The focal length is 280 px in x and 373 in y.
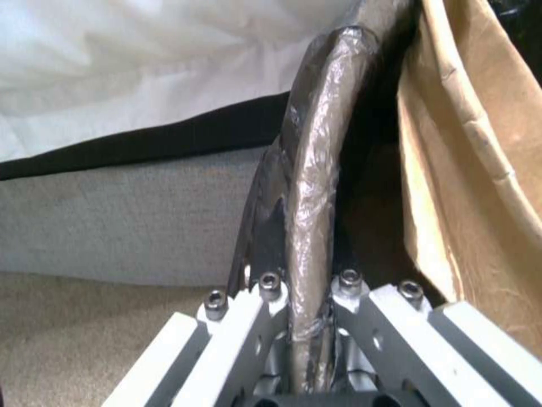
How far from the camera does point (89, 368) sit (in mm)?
306

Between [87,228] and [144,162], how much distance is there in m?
0.118

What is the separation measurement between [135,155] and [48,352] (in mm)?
220

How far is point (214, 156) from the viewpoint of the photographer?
252 millimetres

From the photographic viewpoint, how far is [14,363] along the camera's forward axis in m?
0.310

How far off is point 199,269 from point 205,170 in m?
0.122

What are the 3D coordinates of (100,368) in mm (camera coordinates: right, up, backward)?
(-189, -138, -306)

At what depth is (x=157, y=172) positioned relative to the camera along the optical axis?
0.265 m

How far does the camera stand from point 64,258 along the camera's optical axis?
0.343 metres

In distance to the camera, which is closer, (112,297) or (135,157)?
(135,157)

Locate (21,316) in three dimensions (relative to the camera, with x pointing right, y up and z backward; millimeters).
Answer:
(-304, -103, -335)

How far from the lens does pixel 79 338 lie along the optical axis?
12.70 inches

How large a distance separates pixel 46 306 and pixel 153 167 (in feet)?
0.736

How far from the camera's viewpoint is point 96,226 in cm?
31.1

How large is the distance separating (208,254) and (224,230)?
1.61 inches

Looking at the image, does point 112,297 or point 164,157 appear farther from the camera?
point 112,297

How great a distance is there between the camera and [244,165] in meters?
0.256

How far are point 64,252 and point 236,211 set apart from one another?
0.745 ft

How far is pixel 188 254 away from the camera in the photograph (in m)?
0.327

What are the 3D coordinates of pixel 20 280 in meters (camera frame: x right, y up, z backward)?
(-0.329, -0.075, -0.359)
